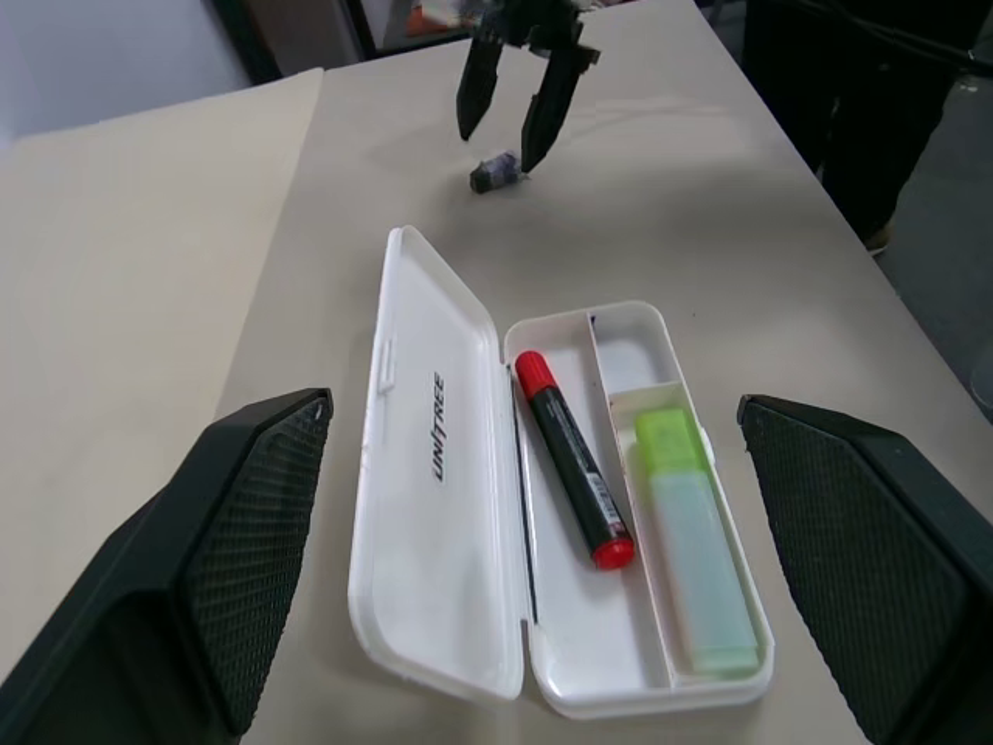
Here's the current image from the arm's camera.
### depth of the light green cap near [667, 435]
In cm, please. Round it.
about 26 cm

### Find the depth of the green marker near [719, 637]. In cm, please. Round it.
about 20 cm

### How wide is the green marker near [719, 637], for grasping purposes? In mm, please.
about 23 mm

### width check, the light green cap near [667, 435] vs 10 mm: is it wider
yes

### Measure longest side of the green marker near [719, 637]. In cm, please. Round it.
about 11 cm

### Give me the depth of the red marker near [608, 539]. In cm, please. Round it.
about 23 cm

